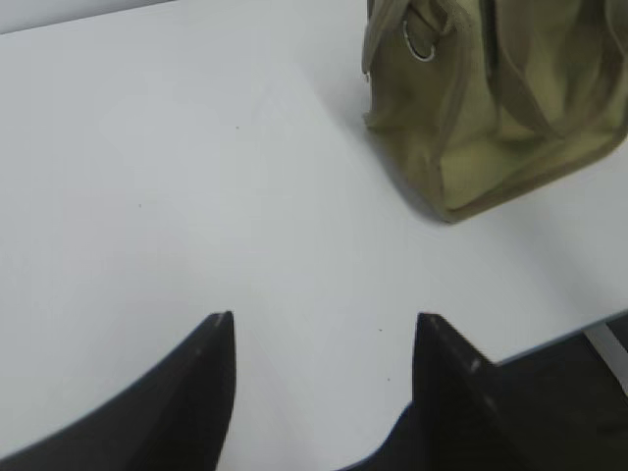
L/R of the bag located at (491, 118) w.r.t. gripper = right
Cam-frame gripper up/down to face the bag located at (491, 118) = up
